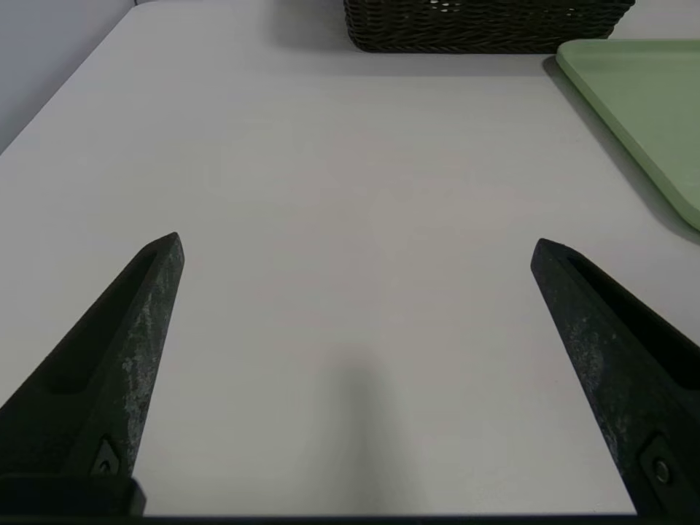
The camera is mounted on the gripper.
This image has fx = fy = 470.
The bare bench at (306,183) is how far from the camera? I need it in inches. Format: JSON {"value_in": 11.3}
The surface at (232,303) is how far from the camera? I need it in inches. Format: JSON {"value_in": 8.6}
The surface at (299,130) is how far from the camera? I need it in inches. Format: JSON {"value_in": 13.1}
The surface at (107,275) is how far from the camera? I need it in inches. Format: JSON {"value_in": 9.0}
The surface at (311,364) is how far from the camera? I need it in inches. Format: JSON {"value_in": 7.8}
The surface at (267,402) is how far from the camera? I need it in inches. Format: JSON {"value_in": 7.2}
